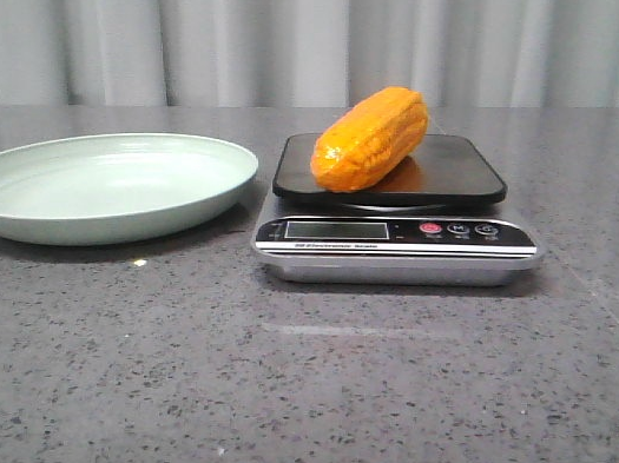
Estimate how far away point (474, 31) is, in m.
0.796
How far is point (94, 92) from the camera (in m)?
0.817
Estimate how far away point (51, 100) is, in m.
0.777
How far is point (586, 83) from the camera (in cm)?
81.2
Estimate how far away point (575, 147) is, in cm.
84.4
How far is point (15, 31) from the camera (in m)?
0.732
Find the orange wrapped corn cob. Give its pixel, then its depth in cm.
(370, 136), 31.0 cm
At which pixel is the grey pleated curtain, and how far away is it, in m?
(4, 43), 0.734 m
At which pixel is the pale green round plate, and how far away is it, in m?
(33, 192), 0.425 m
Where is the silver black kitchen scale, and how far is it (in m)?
(389, 200), 0.323 m
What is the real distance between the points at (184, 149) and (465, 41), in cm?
48.6
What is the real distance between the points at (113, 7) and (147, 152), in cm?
33.7
